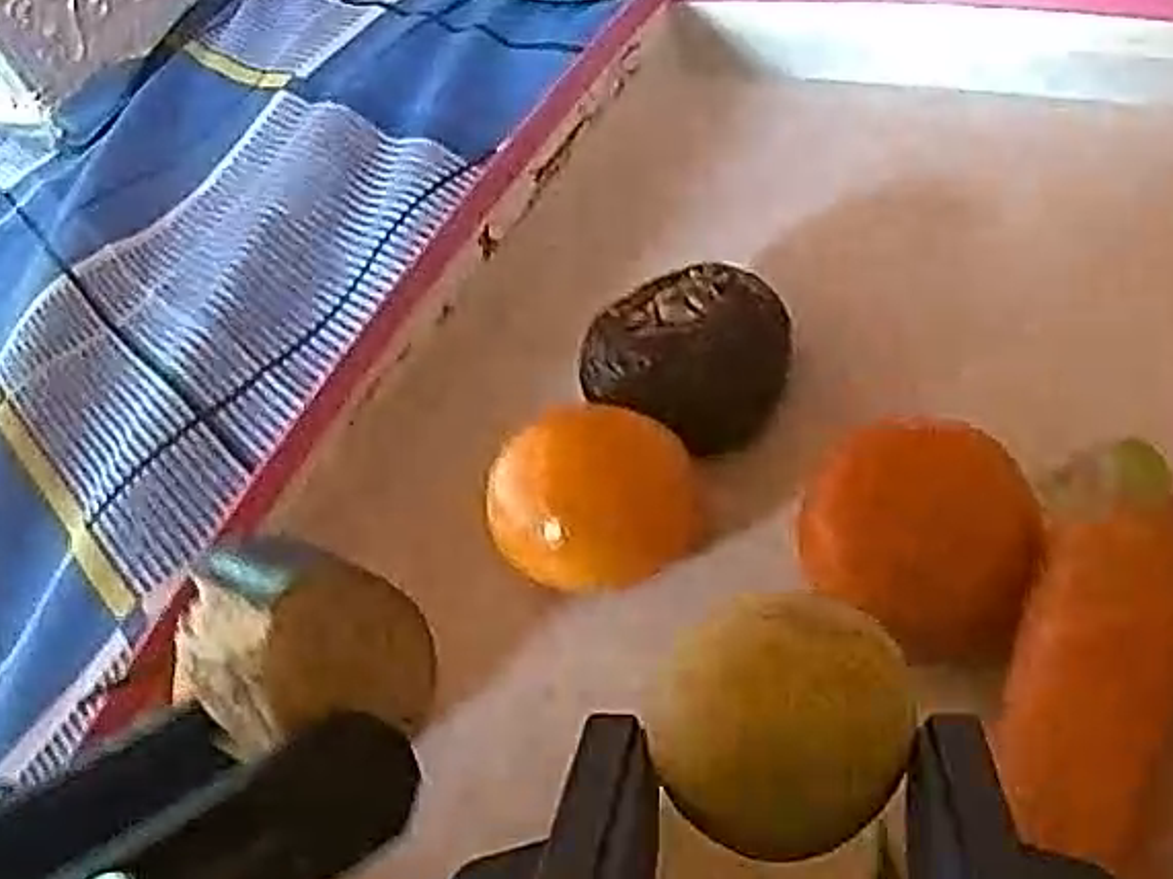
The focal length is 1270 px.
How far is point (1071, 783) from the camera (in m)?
0.163
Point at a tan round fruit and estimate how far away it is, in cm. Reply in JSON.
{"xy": [777, 717], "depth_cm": 11.1}
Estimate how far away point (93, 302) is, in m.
0.372
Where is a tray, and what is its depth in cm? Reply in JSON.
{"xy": [1050, 216], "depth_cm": 26.5}
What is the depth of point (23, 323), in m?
0.368
